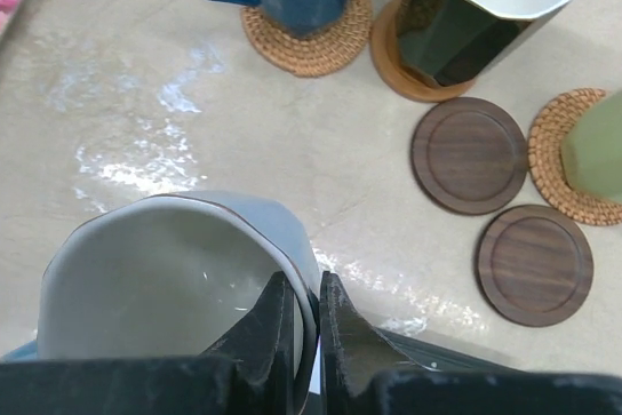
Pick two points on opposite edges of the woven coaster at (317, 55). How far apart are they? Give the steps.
Physical size ≈ 8.9 cm
Opposite edges: (253, 46), (369, 27)
Size in pixels = √((369 - 253)² + (46 - 27)²) = 118 px
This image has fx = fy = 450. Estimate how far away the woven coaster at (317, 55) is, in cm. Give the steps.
Distance from the camera = focal length · physical size / size in pixels = 450 · 8.9 / 118 = 33.9 cm
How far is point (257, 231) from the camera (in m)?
0.125
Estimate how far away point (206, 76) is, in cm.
33.1
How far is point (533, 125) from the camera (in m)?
0.342
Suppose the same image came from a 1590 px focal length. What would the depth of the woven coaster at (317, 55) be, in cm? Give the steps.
Distance from the camera = focal length · physical size / size in pixels = 1590 · 8.9 / 118 = 119.9 cm
